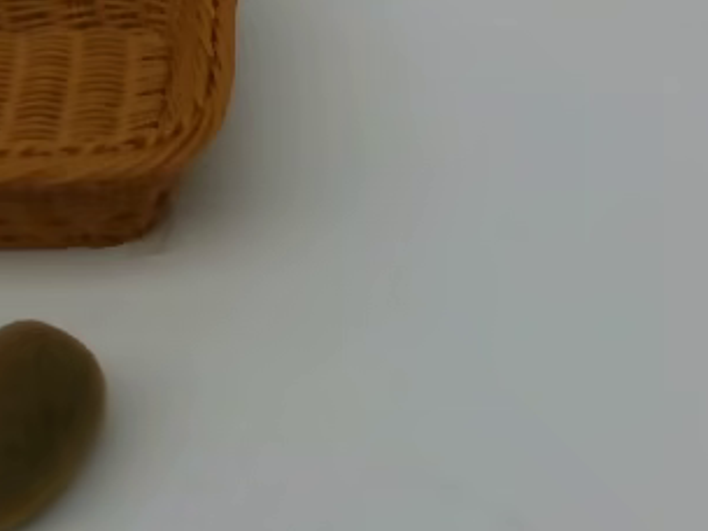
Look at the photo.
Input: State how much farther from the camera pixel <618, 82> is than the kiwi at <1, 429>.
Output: Pixel <618, 82> sits 0.175 m further back.
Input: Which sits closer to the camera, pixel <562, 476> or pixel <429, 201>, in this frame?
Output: Pixel <562, 476> is nearer.
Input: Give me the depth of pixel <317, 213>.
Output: I'd estimate 0.565 m.
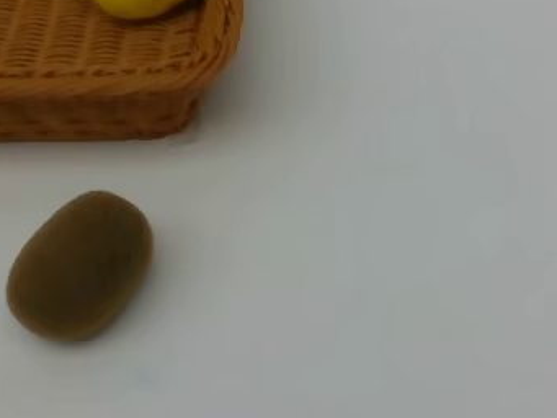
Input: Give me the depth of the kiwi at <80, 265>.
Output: I'd estimate 0.452 m.
